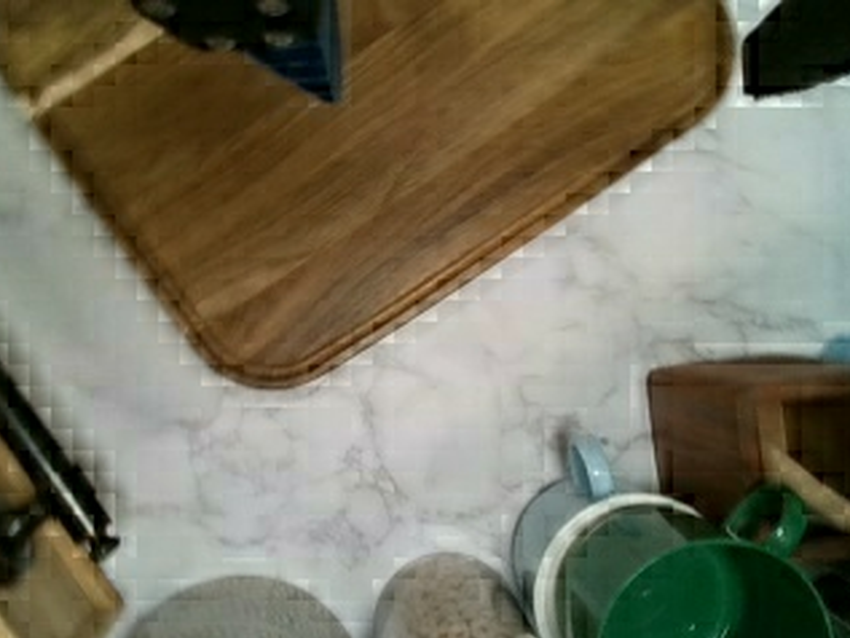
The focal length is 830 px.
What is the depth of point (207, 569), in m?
0.514
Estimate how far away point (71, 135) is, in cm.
49.2
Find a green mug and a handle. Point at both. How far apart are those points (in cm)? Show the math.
Green mug: at (671, 583), depth: about 43.2 cm
Handle: at (770, 502), depth: about 40.5 cm
Difference across the image: about 6.2 cm
Depth difference = 43.2 - 40.5 = 2.7 cm
Distance = sqrt(difference across the image^2 + depth difference^2) = sqrt(6.2^2 + 2.7^2) = 6.8 cm
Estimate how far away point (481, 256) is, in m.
0.503
